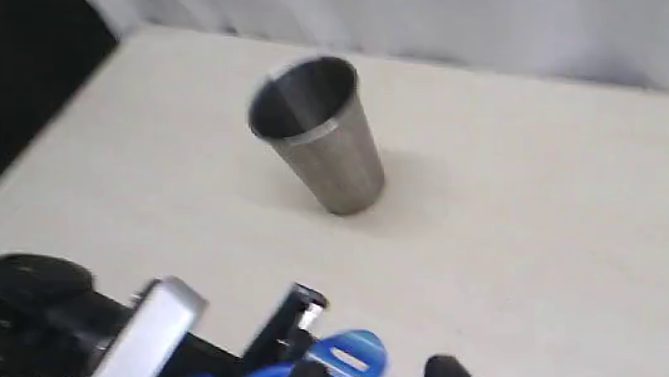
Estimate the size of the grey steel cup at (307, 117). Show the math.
Physical span ≈ 12.3 cm
Endpoints: (293, 64), (333, 212)
Span in the image = √((333 - 293)² + (212 - 64)²) = 153 px
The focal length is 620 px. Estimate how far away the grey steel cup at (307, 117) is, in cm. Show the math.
Distance from the camera = focal length × physical span / span in the image = 620 × 12.3 / 153 = 49.8 cm
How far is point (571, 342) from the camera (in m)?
0.420
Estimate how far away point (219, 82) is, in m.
0.696
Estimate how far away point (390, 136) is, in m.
0.570
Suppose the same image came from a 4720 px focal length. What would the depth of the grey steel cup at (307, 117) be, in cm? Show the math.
Distance from the camera = focal length × physical span / span in the image = 4720 × 12.3 / 153 = 379.5 cm
